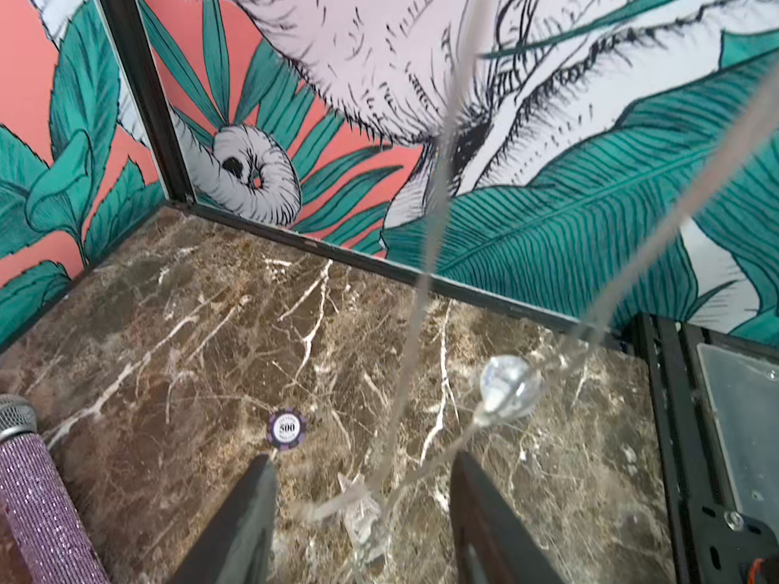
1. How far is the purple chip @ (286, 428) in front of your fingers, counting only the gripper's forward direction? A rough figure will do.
about 22 cm
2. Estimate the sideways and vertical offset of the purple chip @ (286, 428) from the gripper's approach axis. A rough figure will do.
left by 8 cm; down by 25 cm
